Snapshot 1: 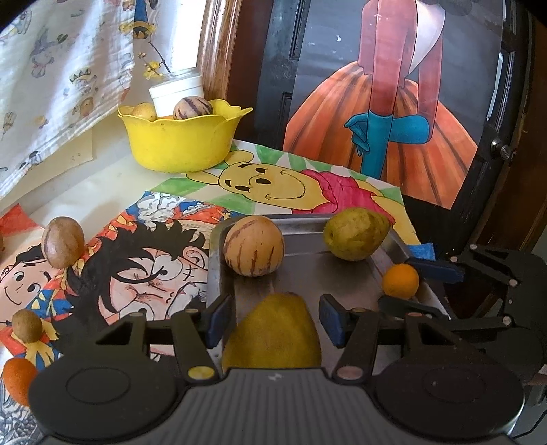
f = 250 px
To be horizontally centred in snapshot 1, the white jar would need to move right.
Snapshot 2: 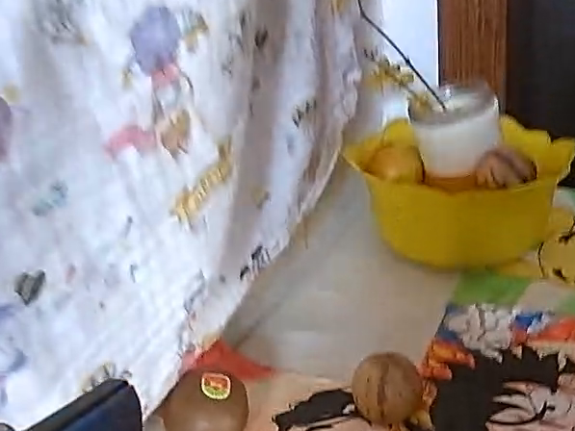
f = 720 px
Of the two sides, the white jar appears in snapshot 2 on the right.
